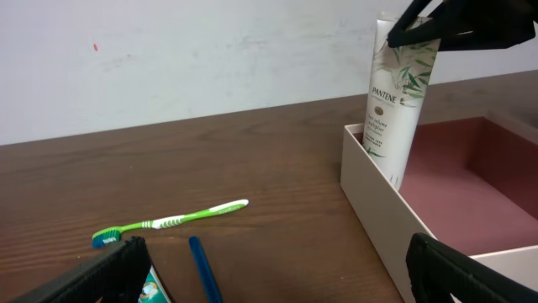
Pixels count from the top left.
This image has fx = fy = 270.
Which side of the white plastic tube do I put my fingers on to slide it closer to the gripper, right or left, in the camera view? -> right
Sweeping your eyes across from the right edge, would the white plastic tube be seen before or after the midpoint? -> before
